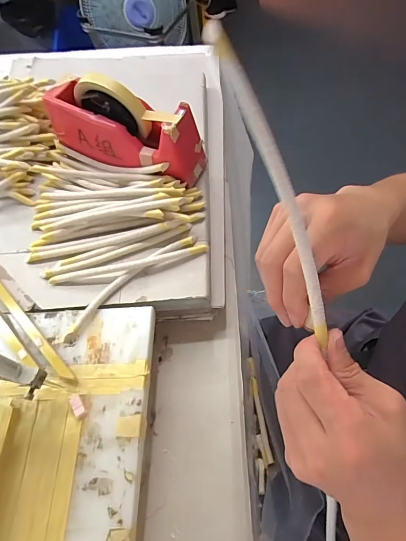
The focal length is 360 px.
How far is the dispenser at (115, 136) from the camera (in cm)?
48.2
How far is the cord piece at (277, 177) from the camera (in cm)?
22.1
